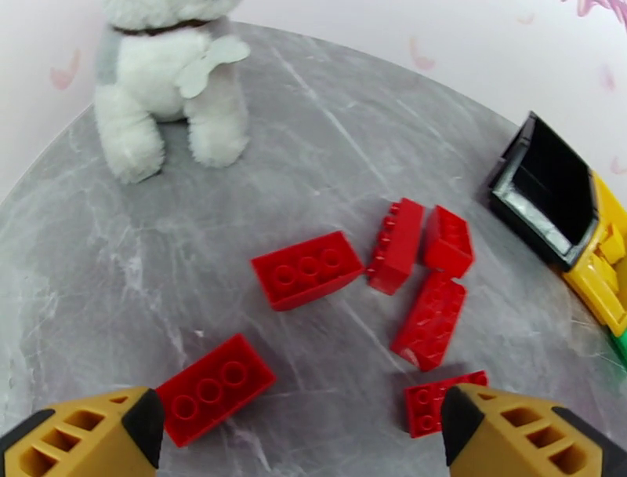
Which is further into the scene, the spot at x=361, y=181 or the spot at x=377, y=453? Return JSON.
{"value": "spot at x=361, y=181"}
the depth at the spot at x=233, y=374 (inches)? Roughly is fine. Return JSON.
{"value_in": 6}
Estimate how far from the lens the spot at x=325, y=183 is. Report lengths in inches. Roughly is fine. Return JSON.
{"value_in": 11}
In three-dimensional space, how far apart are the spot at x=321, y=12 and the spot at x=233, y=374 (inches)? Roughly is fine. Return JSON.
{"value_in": 20}
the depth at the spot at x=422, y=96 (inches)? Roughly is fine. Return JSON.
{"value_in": 16}
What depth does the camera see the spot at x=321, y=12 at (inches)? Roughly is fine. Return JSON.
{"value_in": 17}
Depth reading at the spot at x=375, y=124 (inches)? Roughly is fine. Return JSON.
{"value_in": 13}
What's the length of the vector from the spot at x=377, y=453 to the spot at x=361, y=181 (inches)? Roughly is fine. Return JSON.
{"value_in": 8}
